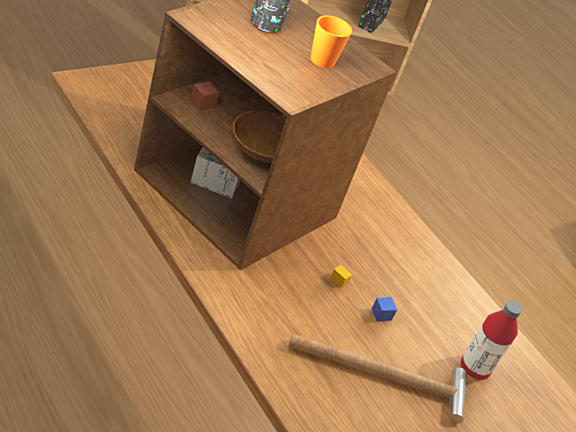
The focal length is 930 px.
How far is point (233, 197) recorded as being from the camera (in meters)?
1.940

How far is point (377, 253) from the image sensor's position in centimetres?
194.5

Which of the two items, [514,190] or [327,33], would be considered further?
[514,190]

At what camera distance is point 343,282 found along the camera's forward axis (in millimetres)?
1834

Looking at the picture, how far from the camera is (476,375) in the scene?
175.4 cm

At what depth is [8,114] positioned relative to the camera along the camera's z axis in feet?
10.305

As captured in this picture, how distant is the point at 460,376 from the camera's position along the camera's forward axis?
5.634 feet

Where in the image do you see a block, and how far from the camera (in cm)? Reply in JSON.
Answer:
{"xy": [384, 309], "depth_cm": 178.4}

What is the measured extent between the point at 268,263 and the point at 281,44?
0.432 m

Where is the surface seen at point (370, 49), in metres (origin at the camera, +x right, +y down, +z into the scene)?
(0.350, -0.710, 3.938)

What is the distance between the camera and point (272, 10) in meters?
1.685

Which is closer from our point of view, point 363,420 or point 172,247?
point 363,420

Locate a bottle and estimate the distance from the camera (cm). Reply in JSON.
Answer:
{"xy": [491, 342], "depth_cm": 169.3}

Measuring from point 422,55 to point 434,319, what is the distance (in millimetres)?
2520

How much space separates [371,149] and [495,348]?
6.268 ft

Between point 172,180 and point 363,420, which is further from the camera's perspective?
point 172,180

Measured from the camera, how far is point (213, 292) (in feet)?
5.719

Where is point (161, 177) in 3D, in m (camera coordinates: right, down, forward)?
(-0.263, -0.080, 1.926)

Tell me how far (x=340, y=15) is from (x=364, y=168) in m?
1.711
